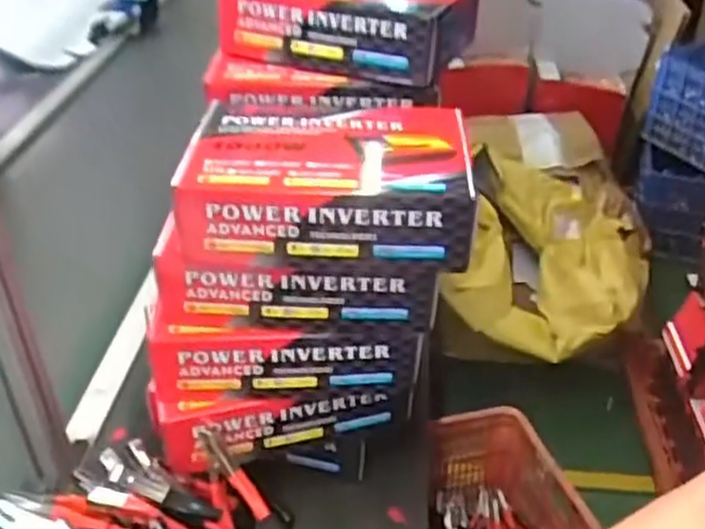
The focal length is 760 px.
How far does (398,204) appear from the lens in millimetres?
652

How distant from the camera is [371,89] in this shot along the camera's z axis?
2.817 ft

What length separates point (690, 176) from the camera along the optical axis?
248.6 centimetres

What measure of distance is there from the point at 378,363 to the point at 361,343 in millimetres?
29

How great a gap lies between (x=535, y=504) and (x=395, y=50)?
115.5 centimetres

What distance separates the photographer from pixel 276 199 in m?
0.663

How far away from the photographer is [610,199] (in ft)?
7.544

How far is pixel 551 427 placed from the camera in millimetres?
1976

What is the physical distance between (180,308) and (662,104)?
2.170 metres

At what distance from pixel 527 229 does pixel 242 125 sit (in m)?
1.509

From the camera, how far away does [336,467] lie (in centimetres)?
86.1

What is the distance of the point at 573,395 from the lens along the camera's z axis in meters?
2.011

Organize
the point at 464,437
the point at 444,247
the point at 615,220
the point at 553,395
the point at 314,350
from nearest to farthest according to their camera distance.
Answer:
the point at 444,247
the point at 314,350
the point at 464,437
the point at 553,395
the point at 615,220

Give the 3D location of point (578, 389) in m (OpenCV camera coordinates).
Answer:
(0.607, 0.336, 2.018)

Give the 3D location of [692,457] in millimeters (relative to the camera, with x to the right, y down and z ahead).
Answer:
(723, 410, 1589)

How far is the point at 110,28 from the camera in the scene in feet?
7.635

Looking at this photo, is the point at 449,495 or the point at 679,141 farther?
the point at 679,141

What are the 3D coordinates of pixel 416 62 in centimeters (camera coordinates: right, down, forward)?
(7.2, -22.7, 85.6)

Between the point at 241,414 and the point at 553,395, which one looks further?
the point at 553,395

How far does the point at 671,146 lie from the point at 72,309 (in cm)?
190.0

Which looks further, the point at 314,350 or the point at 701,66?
the point at 701,66

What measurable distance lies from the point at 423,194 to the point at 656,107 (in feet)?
6.858

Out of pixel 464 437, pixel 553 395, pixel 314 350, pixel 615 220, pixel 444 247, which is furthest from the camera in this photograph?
pixel 615 220
